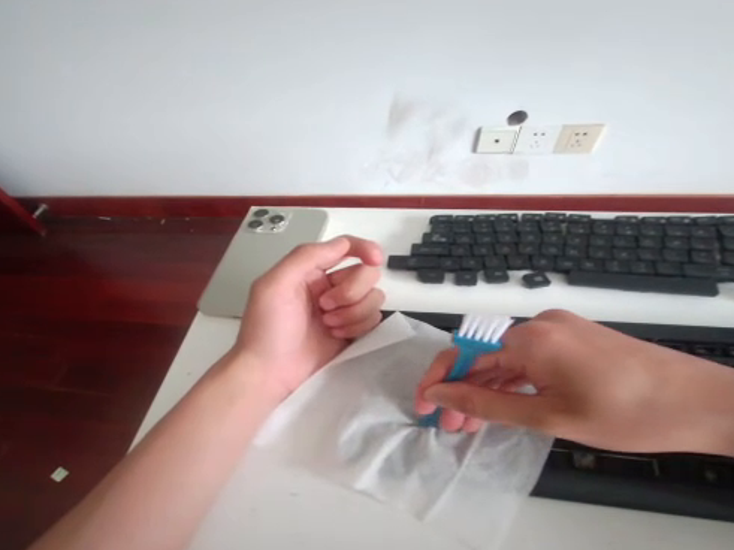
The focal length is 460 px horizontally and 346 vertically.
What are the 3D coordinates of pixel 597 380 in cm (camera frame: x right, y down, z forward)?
(9.6, 6.0, 20.3)

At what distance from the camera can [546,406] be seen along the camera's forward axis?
0.209 m

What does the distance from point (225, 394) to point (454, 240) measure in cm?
24.7

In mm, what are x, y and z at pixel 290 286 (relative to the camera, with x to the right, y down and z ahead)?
(-45, 9, 264)

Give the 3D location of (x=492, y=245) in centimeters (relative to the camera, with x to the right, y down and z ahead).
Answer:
(9.8, -2.9, 39.5)

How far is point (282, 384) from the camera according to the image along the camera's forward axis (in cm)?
27.5

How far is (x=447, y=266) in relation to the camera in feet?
1.246

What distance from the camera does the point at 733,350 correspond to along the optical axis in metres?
0.307

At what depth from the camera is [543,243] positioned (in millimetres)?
393

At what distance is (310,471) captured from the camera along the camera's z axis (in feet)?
0.855

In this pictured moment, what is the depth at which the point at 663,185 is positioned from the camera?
128.2 centimetres

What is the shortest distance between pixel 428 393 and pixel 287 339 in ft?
0.295

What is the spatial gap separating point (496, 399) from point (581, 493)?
0.100 m

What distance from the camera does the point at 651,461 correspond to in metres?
0.259

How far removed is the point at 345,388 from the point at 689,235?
0.304 metres

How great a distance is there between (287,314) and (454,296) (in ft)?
0.486

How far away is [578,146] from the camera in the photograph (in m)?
1.205
